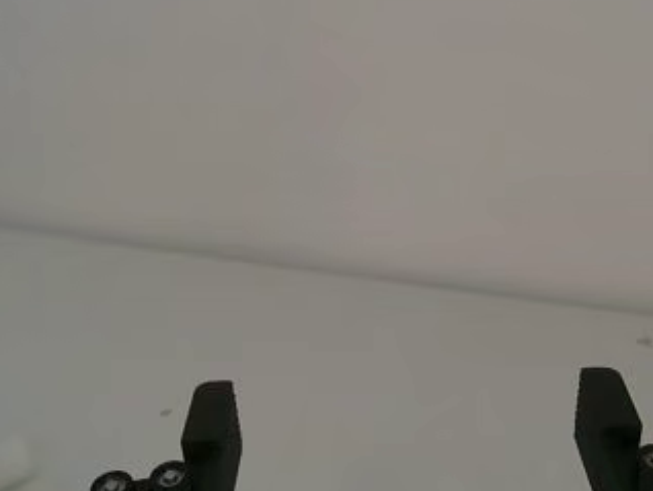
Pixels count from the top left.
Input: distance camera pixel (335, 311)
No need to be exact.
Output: Approx. 488 millimeters.
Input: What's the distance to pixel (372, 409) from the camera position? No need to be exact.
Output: Approx. 409 millimeters.
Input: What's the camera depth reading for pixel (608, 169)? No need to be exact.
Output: Approx. 496 millimeters.
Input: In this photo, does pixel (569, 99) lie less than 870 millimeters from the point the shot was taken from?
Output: Yes.
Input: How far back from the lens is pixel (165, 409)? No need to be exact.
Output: Approx. 411 millimeters.
